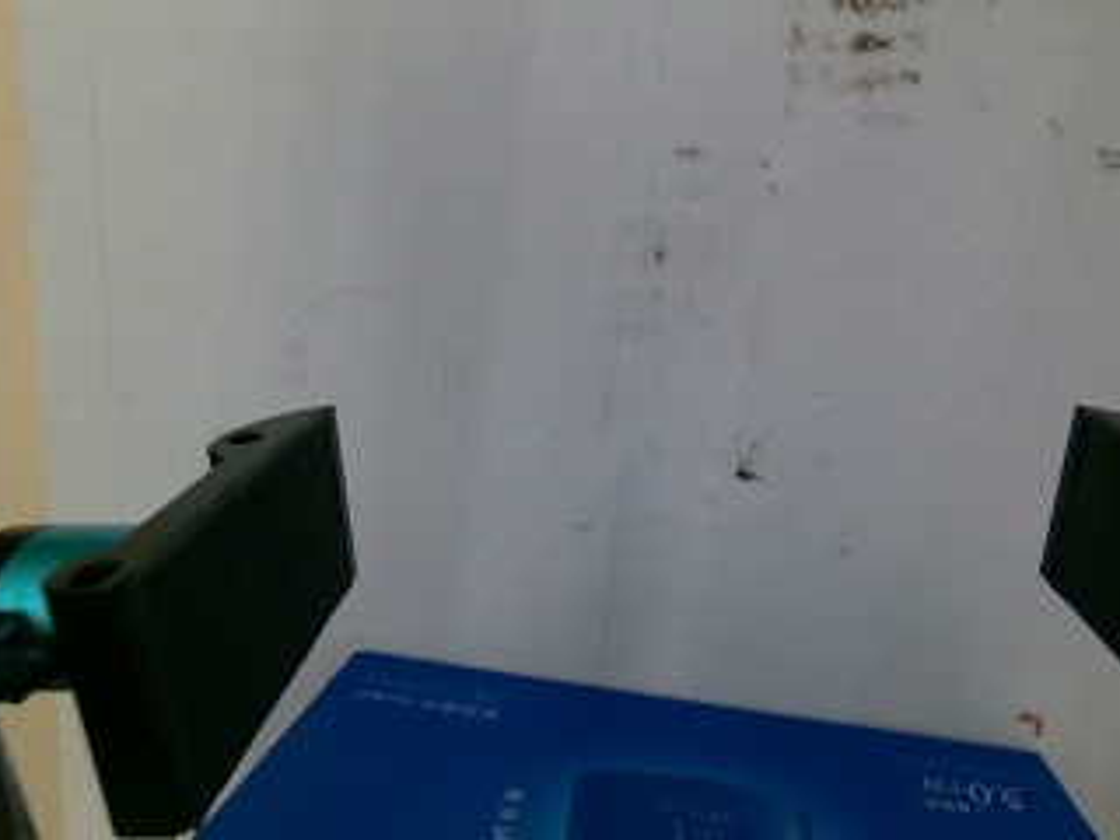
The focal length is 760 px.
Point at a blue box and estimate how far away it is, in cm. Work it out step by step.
Pixel: (435, 750)
Endpoints: (274, 747), (995, 747)
Size in pixels = 995 - 274 = 721 px
Physical size ~ 23.6 cm
Depth = focal length * physical size / size in pixels = 760 * 23.6 / 721 = 24.9 cm
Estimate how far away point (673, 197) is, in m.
0.234
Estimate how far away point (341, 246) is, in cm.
24.3
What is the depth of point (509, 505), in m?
0.258
